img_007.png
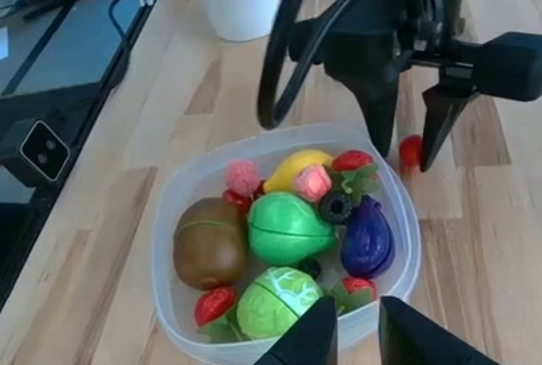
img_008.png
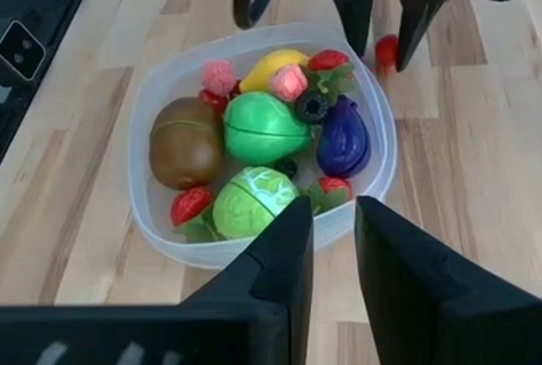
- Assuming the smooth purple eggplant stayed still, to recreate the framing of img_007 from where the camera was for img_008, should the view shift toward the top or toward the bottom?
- Toward the top
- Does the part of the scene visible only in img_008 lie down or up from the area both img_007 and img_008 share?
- Down
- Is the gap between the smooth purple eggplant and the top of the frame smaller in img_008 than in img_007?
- Yes
